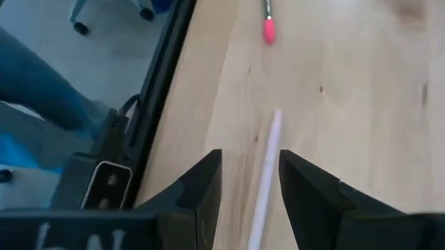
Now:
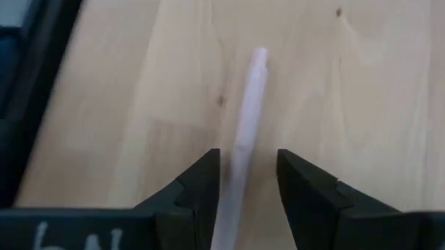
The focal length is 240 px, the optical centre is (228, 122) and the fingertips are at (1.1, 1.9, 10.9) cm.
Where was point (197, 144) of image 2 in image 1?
[242, 163]
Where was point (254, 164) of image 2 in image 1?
[274, 175]
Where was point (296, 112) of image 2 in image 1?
[298, 146]
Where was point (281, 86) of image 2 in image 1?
[290, 131]
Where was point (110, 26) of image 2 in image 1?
[191, 95]
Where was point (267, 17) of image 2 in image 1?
[281, 91]
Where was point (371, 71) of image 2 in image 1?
[340, 123]
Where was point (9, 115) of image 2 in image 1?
[136, 145]
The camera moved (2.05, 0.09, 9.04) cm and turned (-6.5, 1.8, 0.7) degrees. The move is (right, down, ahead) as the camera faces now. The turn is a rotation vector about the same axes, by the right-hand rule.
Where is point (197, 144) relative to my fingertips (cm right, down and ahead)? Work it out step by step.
Match in image 1: (242, 163)
Lens distortion: small
With the camera's turn undone = (242, 163) rotated by (6.5, -1.8, -0.7) degrees = (235, 135)
Disparity in x = 235 - 197 = 38 px
Pixels from centre = 235 - 228 = 7 px
Depth = (focal length * move right - pixels from centre * move ahead) / disparity = (240 * 2.05 - 7 * 9.04) / 38 = (492 - 63.28) / 38 = 428.72 / 38 = 11.3 cm
Right of the camera = (x - centre x) * depth / focal length = (197 - 228) * 11.3 / 240 = -1.5 cm
Down from the camera = (y - centre y) * depth / focal length = (144 - 122) * 11.3 / 240 = 1.0 cm
Offset = (right, down, depth) - fingertips = (-1.5, 1.0, 11.3) - (1.1, 1.9, 10.9) = (-2.6, -0.9, 0.4) cm
If I closed now, would that point be between the fingertips? maybe
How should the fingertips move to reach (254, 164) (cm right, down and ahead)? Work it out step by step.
Match in image 1: (274, 175)
Lens distortion: small
With the camera's turn undone = (274, 175) rotated by (6.5, -1.8, -0.7) degrees = (266, 146)
Disparity in y = 146 - 164 = -18 px
Pixels from centre = 146 - 122 = 24 px
Depth = (focal length * move down - pixels from centre * move ahead) / disparity = (240 * 0.09 - 24 * 9.04) / (-18) = (21.6 - 216.96) / (-18) = -195.36 / (-18) = 10.9 cm
Right of the camera = (x - centre x) * depth / focal length = (254 - 228) * 10.9 / 240 = 1.2 cm
Down from the camera = (y - centre y) * depth / focal length = (164 - 122) * 10.9 / 240 = 1.9 cm
Offset = (right, down, depth) - fingertips = (1.2, 1.9, 10.9) - (1.1, 1.9, 10.9) = (0.1, 0.0, 0.0) cm
If I closed now, would that point be between the fingertips? yes
